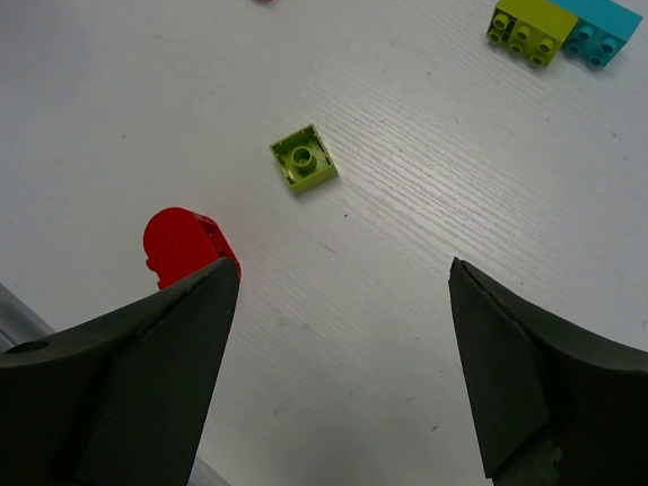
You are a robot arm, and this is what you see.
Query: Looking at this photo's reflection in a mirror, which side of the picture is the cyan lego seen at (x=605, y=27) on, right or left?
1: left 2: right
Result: 1
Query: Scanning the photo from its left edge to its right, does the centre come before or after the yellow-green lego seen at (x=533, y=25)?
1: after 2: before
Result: 2
